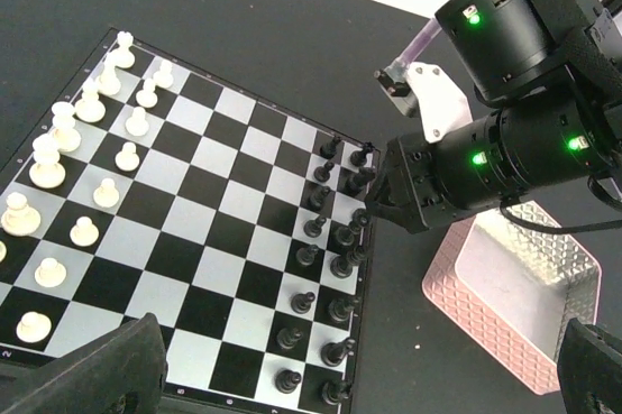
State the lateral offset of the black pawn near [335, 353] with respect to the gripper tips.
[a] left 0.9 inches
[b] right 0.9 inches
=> [a] left 0.9 inches
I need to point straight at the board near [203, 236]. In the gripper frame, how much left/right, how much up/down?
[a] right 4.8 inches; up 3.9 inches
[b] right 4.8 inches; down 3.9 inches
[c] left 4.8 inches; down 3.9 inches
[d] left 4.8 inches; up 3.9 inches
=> [c] left 4.8 inches; down 3.9 inches
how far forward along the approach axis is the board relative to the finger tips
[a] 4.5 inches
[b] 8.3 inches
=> [b] 8.3 inches
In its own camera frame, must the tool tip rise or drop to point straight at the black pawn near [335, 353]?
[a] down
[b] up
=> [a] down
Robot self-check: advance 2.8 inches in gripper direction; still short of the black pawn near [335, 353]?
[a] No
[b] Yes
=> [b] Yes
